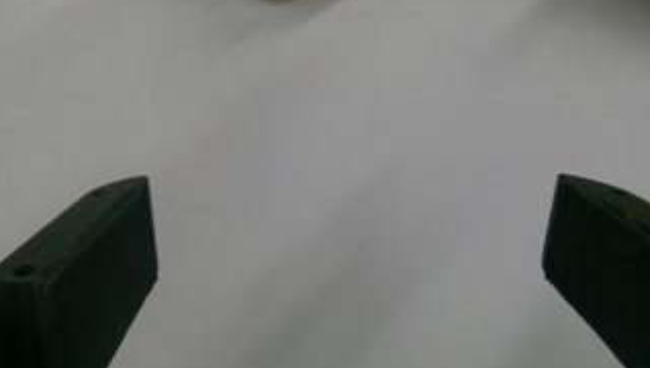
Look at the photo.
the point at (323,213) depth value - 19.0cm.
the point at (323,213)–the point at (64,160) distance - 12.8cm.
camera range to the point at (536,7) - 25.1cm.
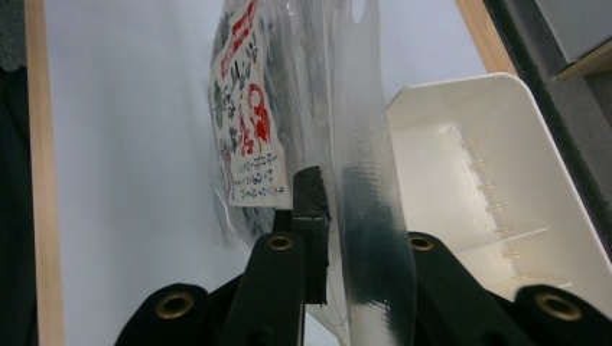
the point at (465,131) depth value - 35.6cm.
the point at (29,163)–the point at (248,48) distance - 29.6cm.
camera range to the point at (29,163) - 29.8cm.
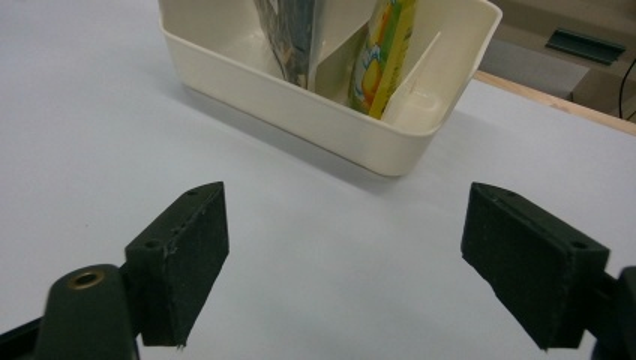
the point at (165,230) depth value - 6.9cm.
the point at (578,66)–the point at (621,116) distance - 86.7cm.
camera range to the point at (410,141) - 19.7cm.
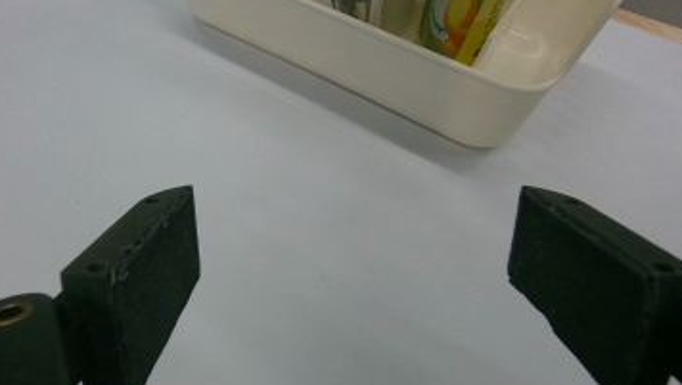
the point at (250,249) depth value - 17.2cm.
the point at (43,94)–the point at (161,232) distance - 19.1cm.
camera range to the point at (433,332) - 16.2cm.
